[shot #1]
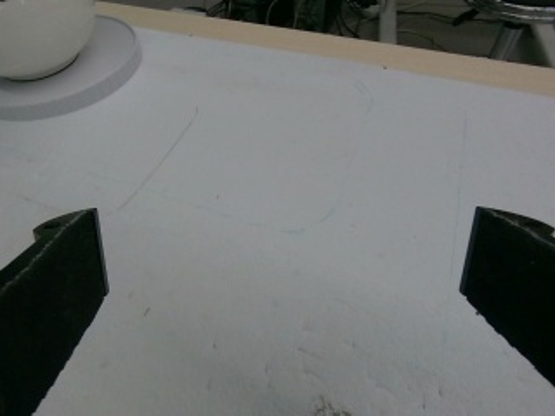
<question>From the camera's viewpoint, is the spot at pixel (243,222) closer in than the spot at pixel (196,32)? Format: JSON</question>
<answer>{"estimate": true}</answer>
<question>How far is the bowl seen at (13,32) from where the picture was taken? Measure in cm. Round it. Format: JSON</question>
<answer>{"estimate_cm": 26}</answer>
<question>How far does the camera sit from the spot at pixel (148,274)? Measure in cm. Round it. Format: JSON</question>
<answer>{"estimate_cm": 21}</answer>
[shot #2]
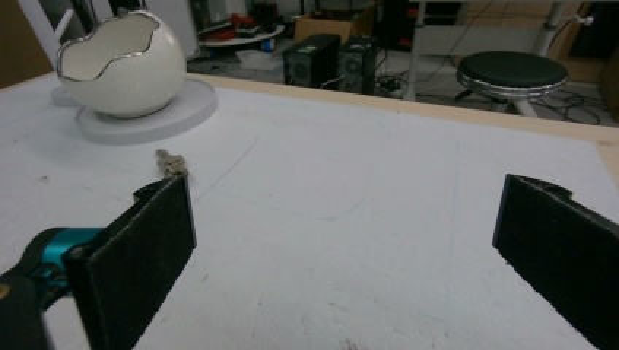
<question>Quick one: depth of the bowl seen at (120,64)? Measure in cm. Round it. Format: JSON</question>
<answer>{"estimate_cm": 31}</answer>
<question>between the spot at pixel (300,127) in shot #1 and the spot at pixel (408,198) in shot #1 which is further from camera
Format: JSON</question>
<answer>{"estimate": "spot at pixel (300,127) in shot #1"}</answer>
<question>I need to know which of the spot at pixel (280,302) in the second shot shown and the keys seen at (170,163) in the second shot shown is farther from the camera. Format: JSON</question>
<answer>{"estimate": "keys seen at (170,163) in the second shot shown"}</answer>
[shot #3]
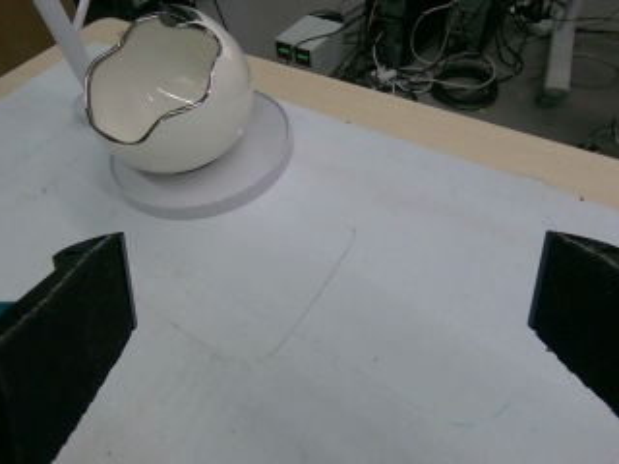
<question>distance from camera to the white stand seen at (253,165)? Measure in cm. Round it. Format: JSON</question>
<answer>{"estimate_cm": 35}</answer>
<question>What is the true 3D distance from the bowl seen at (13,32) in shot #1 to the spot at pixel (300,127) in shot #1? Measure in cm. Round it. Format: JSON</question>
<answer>{"estimate_cm": 23}</answer>
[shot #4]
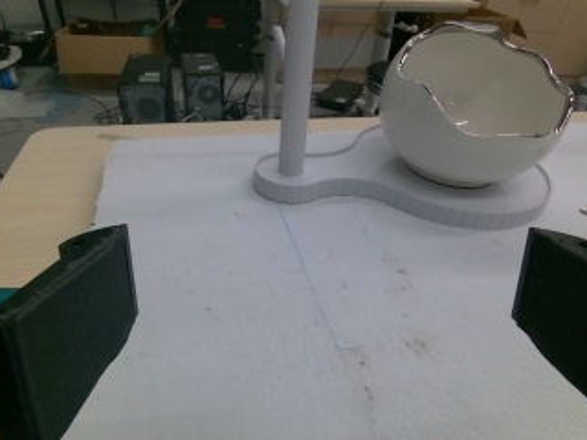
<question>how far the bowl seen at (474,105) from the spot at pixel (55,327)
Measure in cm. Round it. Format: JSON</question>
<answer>{"estimate_cm": 37}</answer>
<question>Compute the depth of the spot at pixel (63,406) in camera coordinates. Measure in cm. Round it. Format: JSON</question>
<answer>{"estimate_cm": 6}</answer>
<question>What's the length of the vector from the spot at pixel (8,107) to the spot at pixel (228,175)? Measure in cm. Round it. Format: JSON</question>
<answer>{"estimate_cm": 224}</answer>
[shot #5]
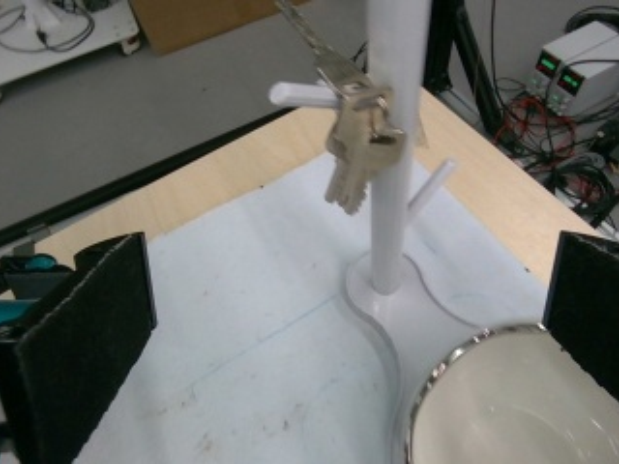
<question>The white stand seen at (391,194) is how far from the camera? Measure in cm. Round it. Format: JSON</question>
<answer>{"estimate_cm": 22}</answer>
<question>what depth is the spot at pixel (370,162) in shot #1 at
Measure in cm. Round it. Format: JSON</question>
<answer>{"estimate_cm": 27}</answer>
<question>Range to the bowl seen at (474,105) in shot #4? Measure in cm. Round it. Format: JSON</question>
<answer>{"estimate_cm": 35}</answer>
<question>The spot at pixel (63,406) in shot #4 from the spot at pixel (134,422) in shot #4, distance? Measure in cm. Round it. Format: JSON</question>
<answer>{"estimate_cm": 12}</answer>
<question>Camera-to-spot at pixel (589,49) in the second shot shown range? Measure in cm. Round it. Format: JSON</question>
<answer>{"estimate_cm": 199}</answer>
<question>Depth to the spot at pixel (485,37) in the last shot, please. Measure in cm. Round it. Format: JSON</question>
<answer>{"estimate_cm": 152}</answer>
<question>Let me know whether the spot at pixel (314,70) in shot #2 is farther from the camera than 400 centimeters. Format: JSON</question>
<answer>{"estimate": false}</answer>
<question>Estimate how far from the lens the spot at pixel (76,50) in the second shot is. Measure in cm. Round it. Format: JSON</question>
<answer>{"estimate_cm": 37}</answer>
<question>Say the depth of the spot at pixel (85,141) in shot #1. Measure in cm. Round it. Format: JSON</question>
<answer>{"estimate_cm": 29}</answer>
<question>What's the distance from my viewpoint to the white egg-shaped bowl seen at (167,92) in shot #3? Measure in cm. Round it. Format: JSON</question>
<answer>{"estimate_cm": 38}</answer>
